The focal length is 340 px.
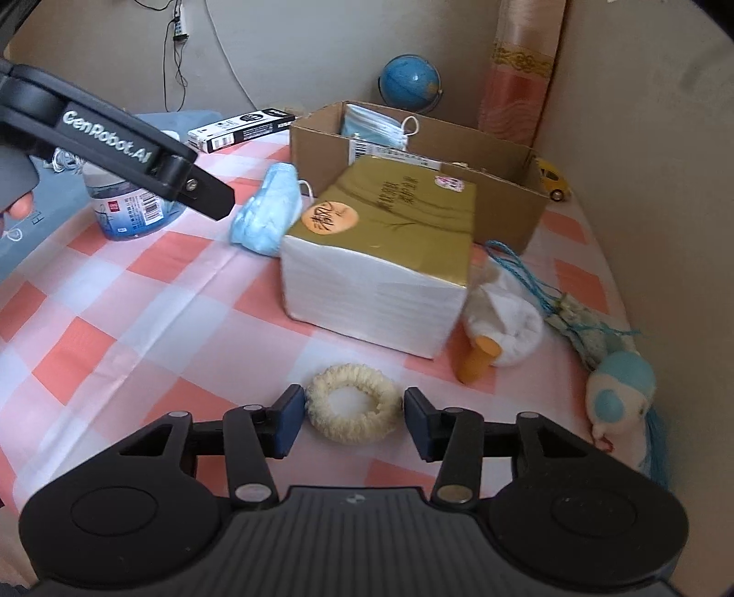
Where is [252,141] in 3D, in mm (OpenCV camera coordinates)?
(-146, -242, 418)

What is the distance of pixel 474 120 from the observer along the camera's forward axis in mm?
1059

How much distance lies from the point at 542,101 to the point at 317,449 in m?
0.907

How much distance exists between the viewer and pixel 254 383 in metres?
0.172

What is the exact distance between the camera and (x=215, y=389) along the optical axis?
6.54 inches

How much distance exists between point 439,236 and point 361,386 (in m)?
0.087

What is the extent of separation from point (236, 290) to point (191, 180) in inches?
3.82

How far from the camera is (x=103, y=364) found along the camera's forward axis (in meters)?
0.164

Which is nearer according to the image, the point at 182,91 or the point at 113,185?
the point at 113,185

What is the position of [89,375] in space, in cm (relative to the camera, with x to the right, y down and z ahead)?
(-16.0, 3.6, 15.6)

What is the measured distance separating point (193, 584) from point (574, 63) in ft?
2.733

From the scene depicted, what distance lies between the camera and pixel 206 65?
112.1 cm

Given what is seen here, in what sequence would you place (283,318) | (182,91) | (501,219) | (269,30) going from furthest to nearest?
(182,91) → (269,30) → (501,219) → (283,318)

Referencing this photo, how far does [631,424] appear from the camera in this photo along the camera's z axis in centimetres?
13.8

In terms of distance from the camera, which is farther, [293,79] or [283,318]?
[293,79]

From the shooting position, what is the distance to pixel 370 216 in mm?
179

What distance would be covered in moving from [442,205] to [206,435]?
178 mm

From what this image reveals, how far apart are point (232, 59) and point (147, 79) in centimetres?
56.0

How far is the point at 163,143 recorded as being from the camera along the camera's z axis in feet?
0.306

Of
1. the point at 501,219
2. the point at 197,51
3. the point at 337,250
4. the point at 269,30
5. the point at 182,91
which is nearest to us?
the point at 337,250

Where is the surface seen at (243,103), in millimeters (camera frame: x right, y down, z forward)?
(-501, -935, 1239)

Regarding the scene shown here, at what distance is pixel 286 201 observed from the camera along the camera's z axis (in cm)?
24.4

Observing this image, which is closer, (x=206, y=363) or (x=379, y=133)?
(x=206, y=363)
